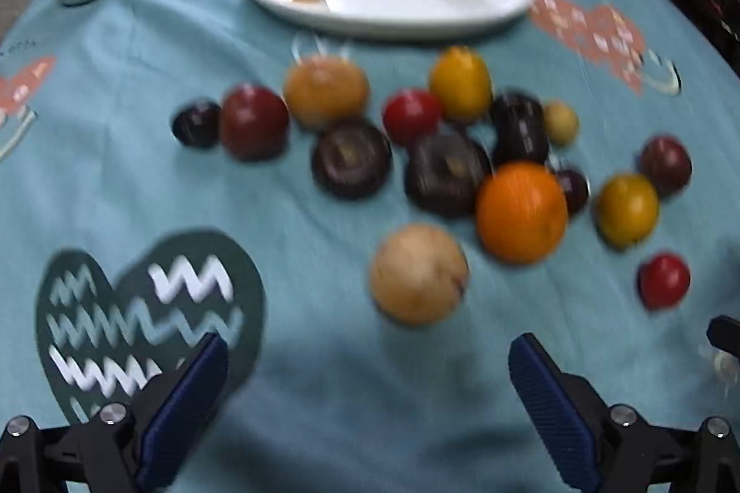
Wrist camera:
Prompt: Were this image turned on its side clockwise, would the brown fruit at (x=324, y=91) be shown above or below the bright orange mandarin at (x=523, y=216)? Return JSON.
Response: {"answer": "above"}

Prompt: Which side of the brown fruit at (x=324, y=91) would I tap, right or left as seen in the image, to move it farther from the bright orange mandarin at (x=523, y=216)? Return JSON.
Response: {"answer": "right"}

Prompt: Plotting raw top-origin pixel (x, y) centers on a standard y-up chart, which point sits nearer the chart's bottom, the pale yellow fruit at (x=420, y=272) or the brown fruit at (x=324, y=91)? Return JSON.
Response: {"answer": "the brown fruit"}

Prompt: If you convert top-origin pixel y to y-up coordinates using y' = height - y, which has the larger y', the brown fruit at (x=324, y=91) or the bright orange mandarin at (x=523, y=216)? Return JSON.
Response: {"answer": "the brown fruit"}

